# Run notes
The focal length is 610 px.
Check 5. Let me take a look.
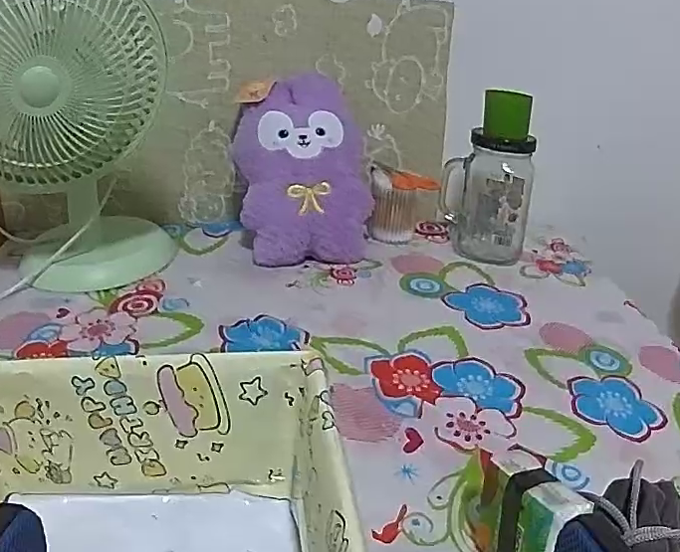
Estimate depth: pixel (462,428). 15.9 inches
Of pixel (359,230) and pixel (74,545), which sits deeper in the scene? pixel (359,230)
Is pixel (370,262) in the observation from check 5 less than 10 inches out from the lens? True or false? false
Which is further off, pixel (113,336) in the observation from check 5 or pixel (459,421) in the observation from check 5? pixel (113,336) in the observation from check 5
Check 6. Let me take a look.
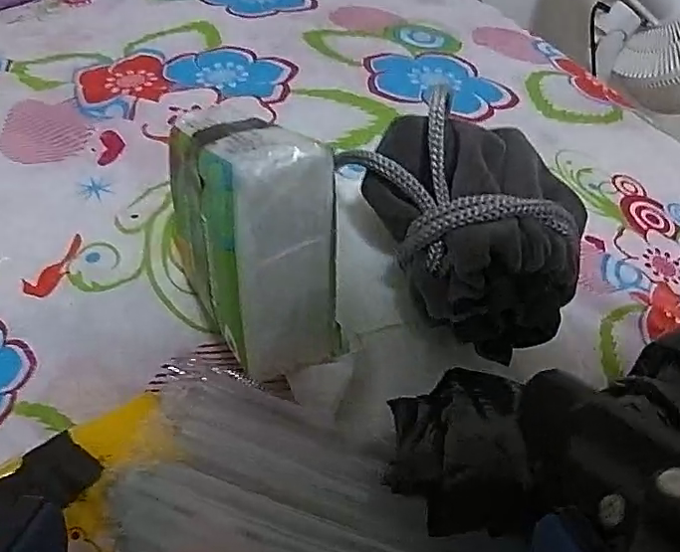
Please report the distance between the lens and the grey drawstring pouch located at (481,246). 5.3 inches
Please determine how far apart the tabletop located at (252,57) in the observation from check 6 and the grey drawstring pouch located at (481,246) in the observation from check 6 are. 9.5 inches
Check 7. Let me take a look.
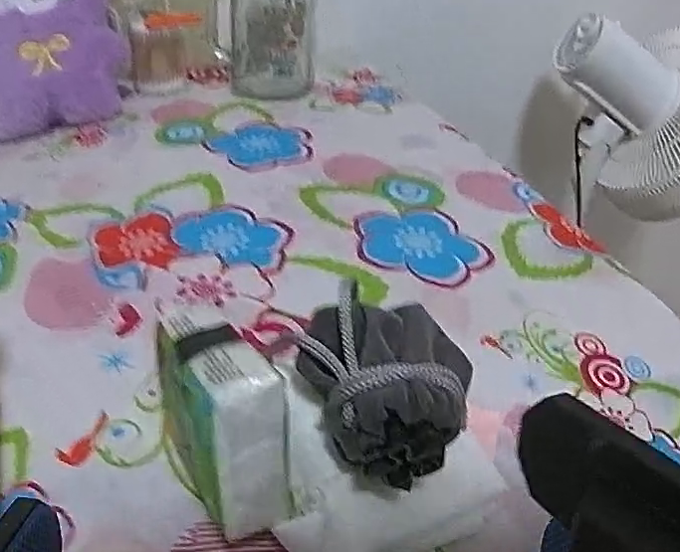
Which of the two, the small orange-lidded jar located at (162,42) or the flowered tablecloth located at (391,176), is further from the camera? the small orange-lidded jar
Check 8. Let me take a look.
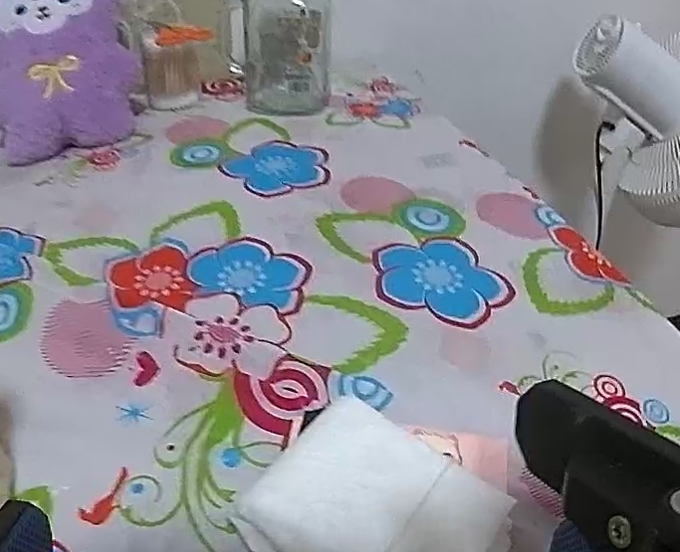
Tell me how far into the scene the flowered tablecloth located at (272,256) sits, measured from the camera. 14.5 inches
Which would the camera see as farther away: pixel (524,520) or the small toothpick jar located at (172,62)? the small toothpick jar located at (172,62)
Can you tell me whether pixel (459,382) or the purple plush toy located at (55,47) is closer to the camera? pixel (459,382)
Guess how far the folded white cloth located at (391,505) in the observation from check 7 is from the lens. 7.5 inches
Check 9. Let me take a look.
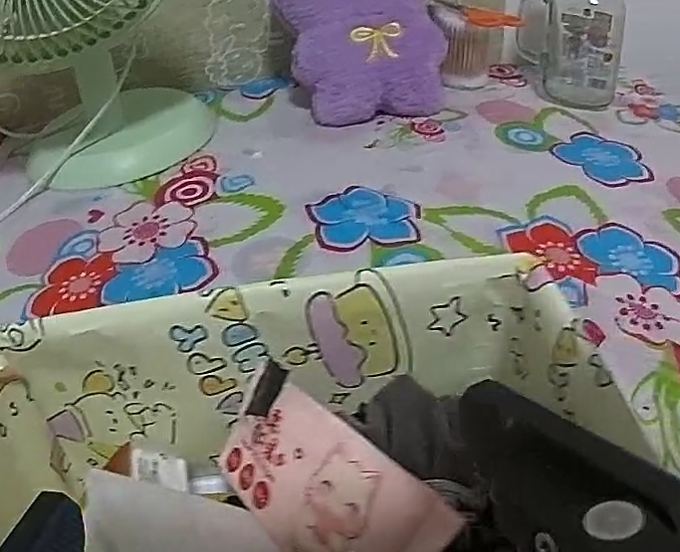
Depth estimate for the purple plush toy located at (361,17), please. 19.1 inches
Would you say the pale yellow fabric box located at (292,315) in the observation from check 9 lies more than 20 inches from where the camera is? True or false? false
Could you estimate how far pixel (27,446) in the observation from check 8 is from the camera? 9.7 inches
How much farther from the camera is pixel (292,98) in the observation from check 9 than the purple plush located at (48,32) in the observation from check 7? 4.6 inches
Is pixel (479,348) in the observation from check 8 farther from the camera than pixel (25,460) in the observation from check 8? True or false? true
